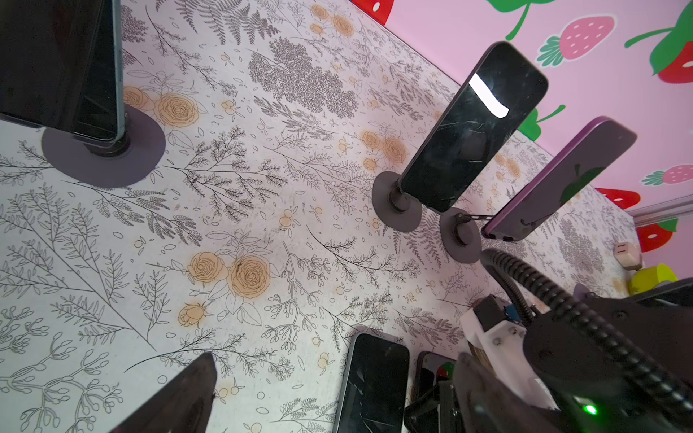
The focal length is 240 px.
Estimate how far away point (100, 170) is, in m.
0.216
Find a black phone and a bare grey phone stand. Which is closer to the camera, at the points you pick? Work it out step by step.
Black phone: at (374, 385), depth ≈ 24.8 cm
Bare grey phone stand: at (395, 206), depth ≈ 33.1 cm
Depths: 24.8 < 33.1
Closer to the camera: black phone
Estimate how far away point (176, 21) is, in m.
0.288
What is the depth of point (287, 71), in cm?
33.1
